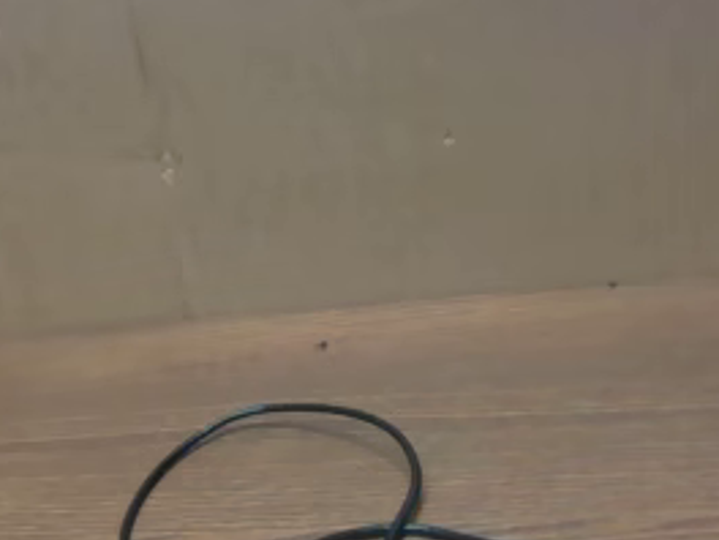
the point at (x=317, y=69) depth from viewpoint (cm) = 58.1
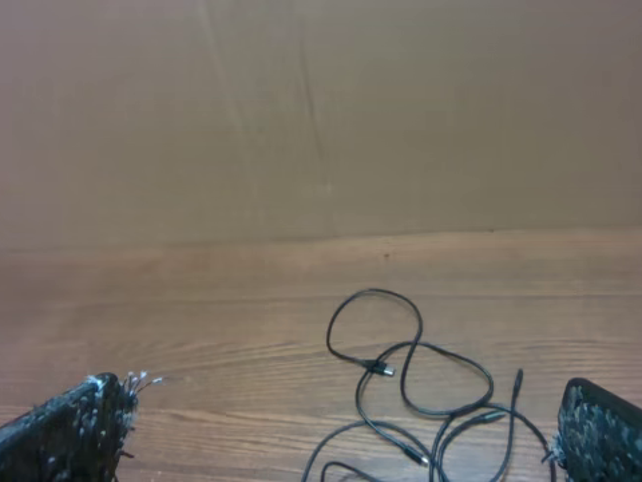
the point at (x=371, y=146) depth from viewpoint (cm) = 72.9
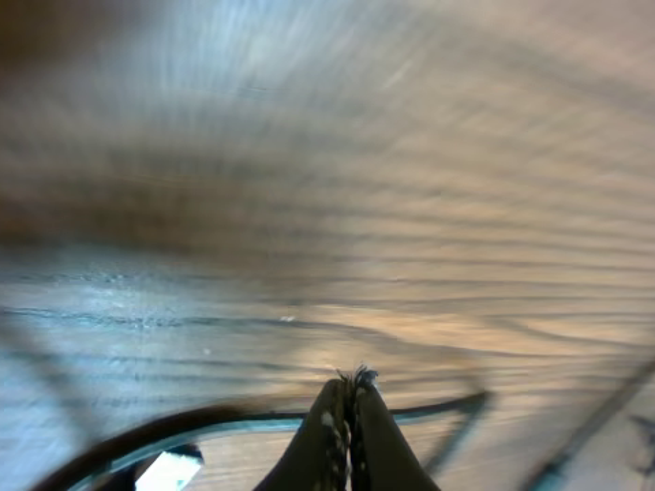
the point at (x=206, y=355) depth from viewpoint (cm) = 10.7
